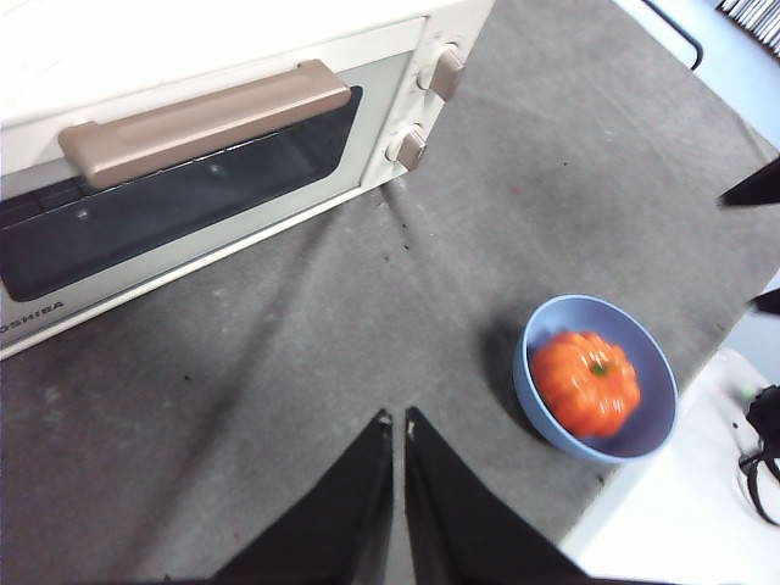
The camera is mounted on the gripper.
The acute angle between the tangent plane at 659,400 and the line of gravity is 22°.
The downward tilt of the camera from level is 55°.
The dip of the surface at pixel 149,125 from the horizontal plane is 4°.
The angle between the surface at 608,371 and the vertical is 87°.
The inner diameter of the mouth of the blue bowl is 5.2 in.
